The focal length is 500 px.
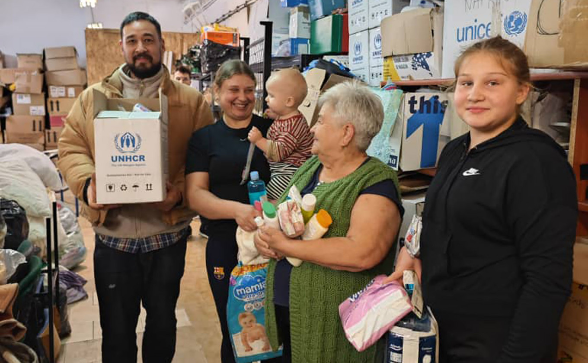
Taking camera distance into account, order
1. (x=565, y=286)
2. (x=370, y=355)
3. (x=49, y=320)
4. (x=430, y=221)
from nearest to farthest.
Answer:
(x=565, y=286) < (x=430, y=221) < (x=370, y=355) < (x=49, y=320)

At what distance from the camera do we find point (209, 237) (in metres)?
2.07

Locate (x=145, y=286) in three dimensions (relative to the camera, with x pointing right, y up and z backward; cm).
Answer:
(-61, -43, -208)

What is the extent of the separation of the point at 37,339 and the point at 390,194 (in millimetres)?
1671

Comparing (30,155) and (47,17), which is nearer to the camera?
(30,155)

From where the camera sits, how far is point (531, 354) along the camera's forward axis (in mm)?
1121

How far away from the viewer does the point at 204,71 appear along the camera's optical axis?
513cm

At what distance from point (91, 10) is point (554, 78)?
1055 centimetres

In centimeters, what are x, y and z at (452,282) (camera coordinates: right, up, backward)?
(40, -25, -127)

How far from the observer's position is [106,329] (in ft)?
6.74

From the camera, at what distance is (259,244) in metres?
1.68

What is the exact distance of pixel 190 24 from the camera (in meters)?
10.4

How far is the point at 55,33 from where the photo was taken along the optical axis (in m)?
10.2

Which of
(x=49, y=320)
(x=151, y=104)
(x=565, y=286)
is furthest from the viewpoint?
(x=49, y=320)

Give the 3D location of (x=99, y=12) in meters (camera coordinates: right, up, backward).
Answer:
(-4.01, 3.49, -10.38)

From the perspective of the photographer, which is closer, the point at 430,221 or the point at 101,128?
the point at 430,221

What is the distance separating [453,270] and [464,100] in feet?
1.39

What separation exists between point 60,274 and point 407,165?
2635mm

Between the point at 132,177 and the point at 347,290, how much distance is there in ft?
2.65

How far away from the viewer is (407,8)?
265 cm

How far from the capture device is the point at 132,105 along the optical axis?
1887 mm

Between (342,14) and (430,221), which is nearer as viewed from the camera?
(430,221)

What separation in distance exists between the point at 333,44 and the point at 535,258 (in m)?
2.89
